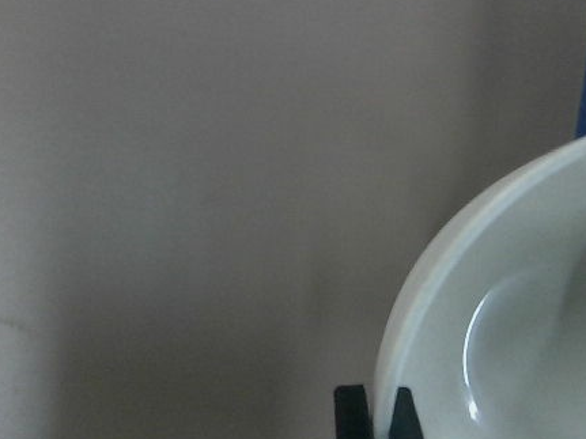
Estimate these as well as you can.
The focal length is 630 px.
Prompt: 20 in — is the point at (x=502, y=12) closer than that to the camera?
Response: Yep

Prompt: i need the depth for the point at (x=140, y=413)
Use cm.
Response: 24.6 cm or so.

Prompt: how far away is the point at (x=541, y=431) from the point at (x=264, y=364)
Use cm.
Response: Roughly 10.3 cm in a straight line.

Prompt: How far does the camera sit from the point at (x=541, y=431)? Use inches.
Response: Its depth is about 8.0 in.

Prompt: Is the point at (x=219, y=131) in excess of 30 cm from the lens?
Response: Nope

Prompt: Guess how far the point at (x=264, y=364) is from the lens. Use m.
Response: 0.248 m, roughly.

